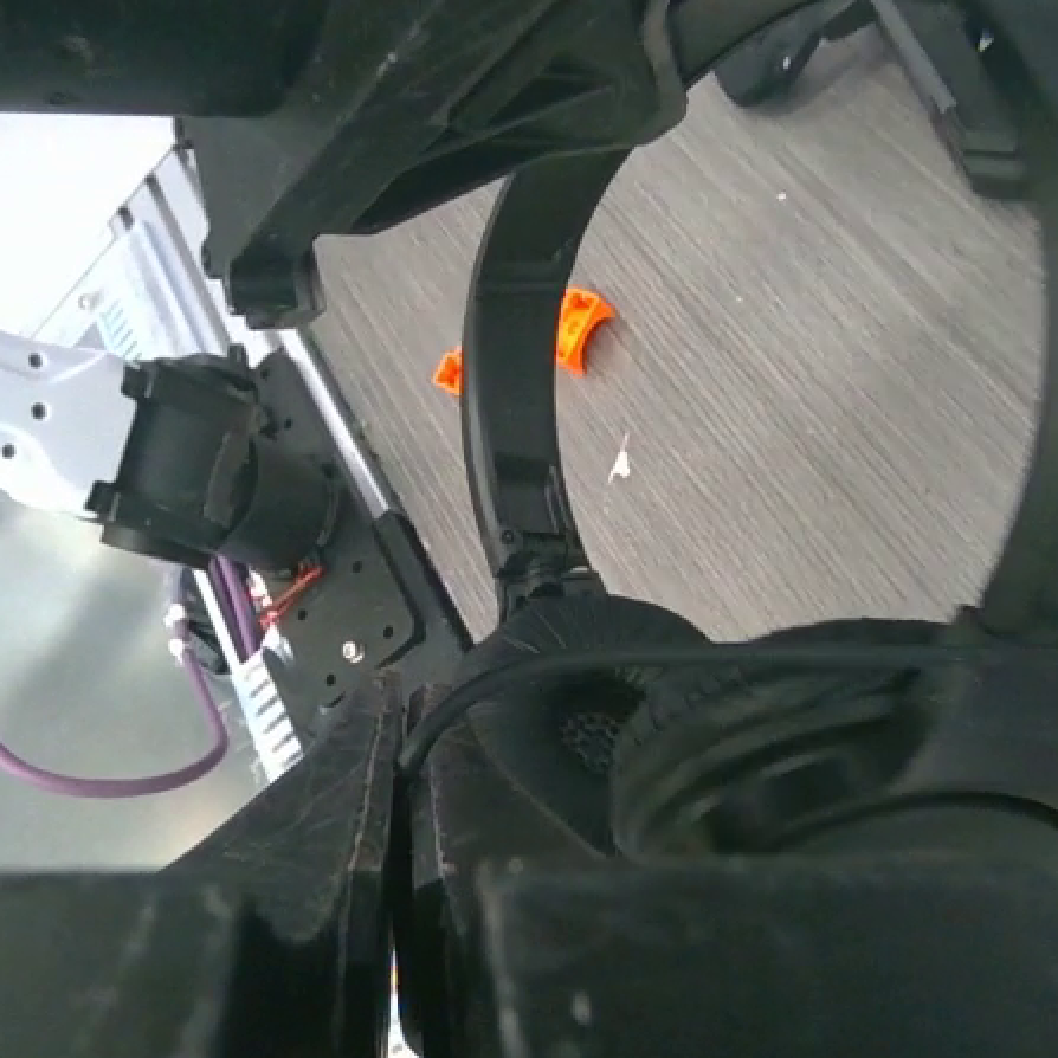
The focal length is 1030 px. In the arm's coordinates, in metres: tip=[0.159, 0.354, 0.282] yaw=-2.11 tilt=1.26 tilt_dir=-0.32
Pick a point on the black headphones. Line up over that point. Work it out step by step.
Black headphones: at (865, 732)
Where the gripper would land: (850, 827)
Offset right in the picture: about 0.057 m
Offset up in the picture: about -0.006 m (measured in the arm's xy plane; from this camera angle, the point appears above the landing spot)
Picture right, in the arm's axes = (cos(yaw), sin(yaw)) = (cos(-2.11), sin(-2.11)) = (-0.513, -0.858)
Picture up, in the arm's axes = (-sin(yaw), cos(yaw)) = (0.858, -0.513)
Move = offset right * picture right + offset up * picture up = 0.057 * (-0.513, -0.858) + (-0.006) * (0.858, -0.513) = (-0.034, -0.046) m
Target = tip + move = (0.159, 0.354) + (-0.034, -0.046) = (0.125, 0.308) m
Length of the move = sqrt((-0.034)^2 + (-0.046)^2) = 0.057 m
Lined up before moving (within 0.02 m)? 0.057 >= 0.02, so no
